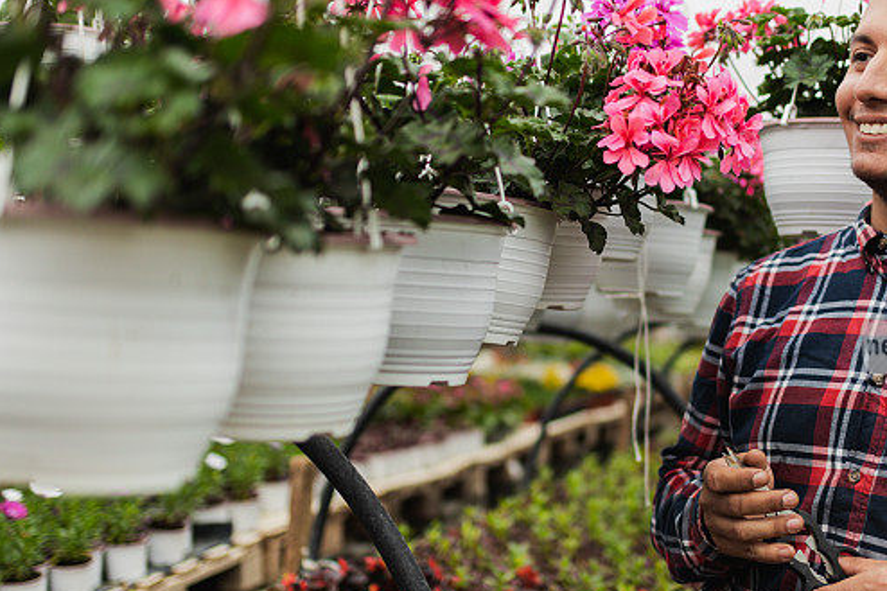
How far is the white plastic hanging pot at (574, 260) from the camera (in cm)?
135.2
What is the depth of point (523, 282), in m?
1.163
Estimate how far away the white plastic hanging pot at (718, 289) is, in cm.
251.8
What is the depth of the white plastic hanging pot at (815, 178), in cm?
156.3
